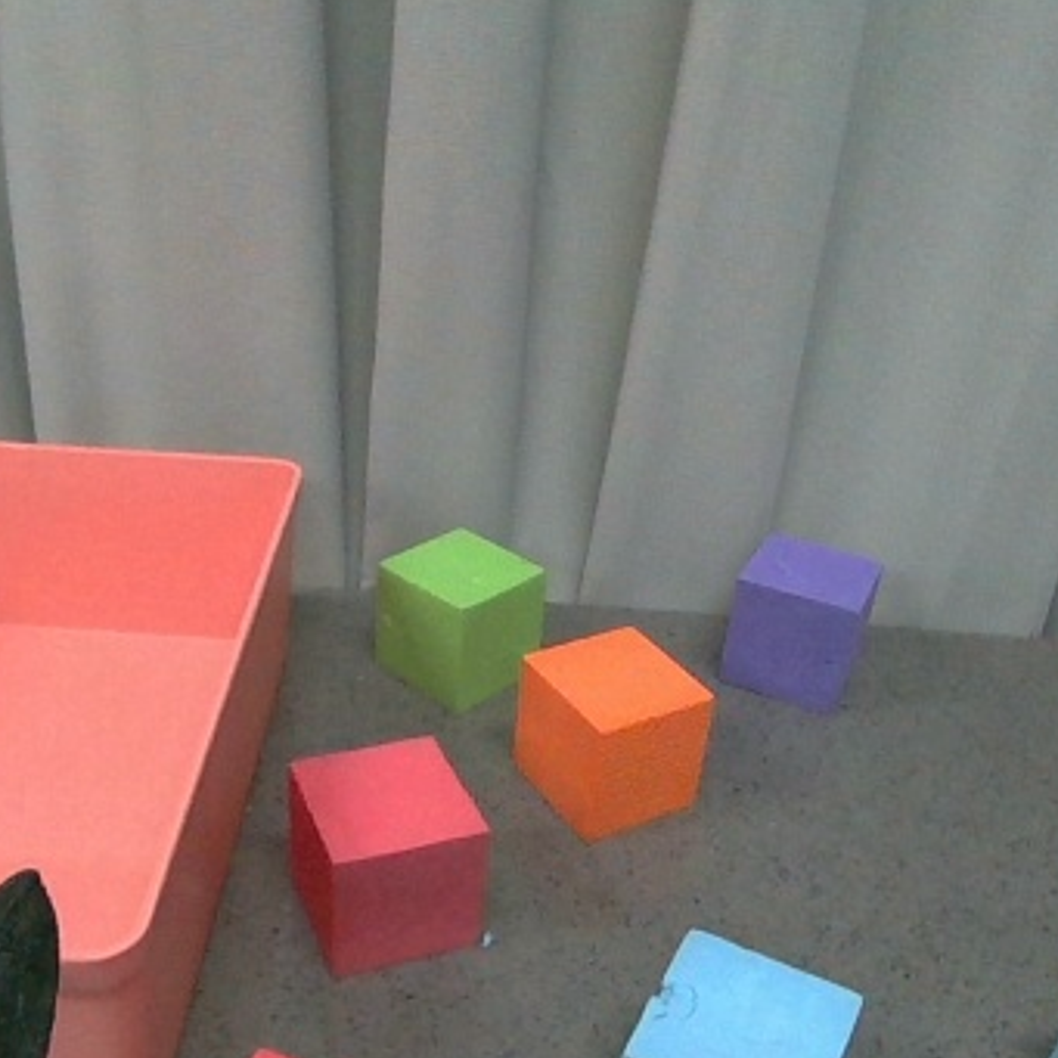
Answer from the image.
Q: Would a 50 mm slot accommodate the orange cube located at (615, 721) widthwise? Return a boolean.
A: False
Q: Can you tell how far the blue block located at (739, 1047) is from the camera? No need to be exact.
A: I'd say 37 cm.
